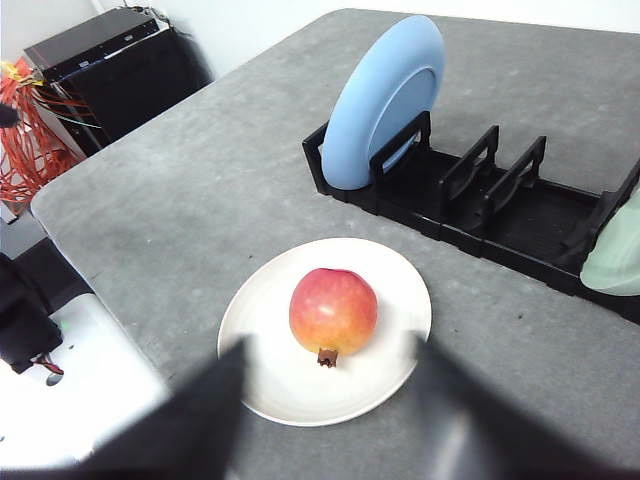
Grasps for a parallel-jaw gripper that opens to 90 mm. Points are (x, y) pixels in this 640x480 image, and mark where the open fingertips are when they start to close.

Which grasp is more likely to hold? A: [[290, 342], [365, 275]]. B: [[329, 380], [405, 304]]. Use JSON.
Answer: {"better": "A", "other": "misses"}

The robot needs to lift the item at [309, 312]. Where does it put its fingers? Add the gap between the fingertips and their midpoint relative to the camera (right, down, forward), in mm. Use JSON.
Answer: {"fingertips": [[297, 346], [365, 276]], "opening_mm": 88, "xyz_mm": [4, 62, 394]}

